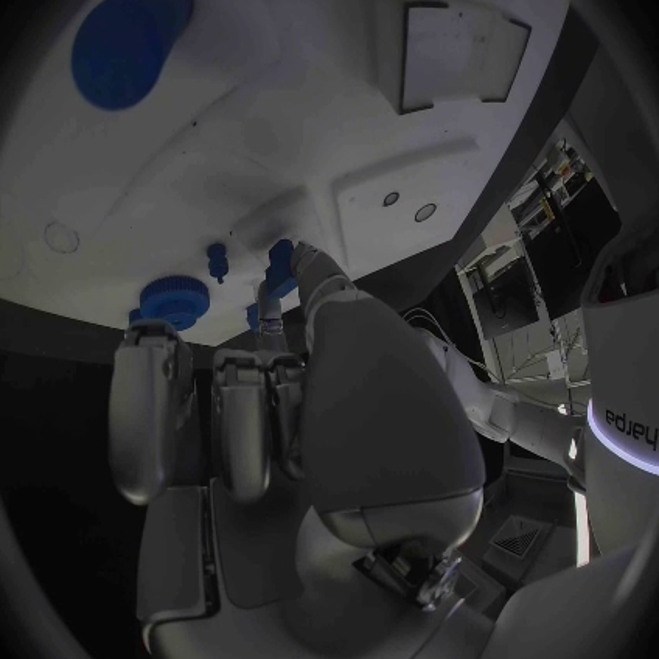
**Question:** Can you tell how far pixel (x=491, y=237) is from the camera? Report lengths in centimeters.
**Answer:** 102.7 centimeters.

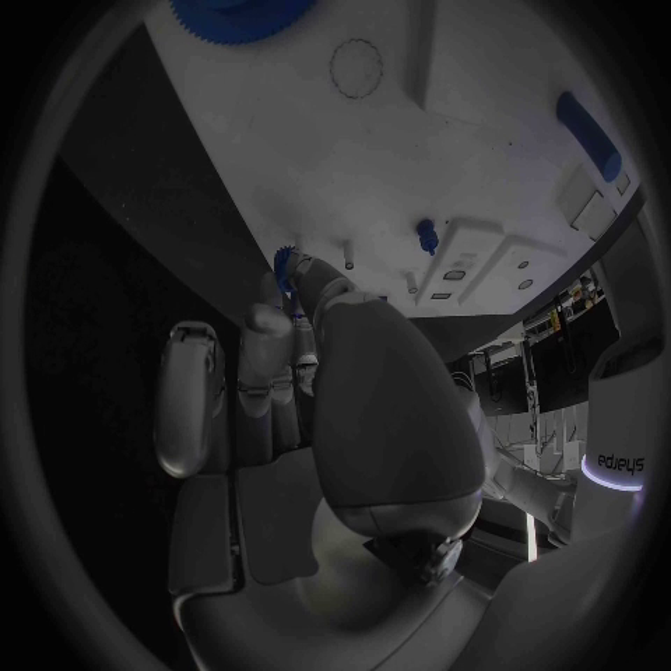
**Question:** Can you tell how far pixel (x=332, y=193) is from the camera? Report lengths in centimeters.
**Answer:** 10.7 centimeters.

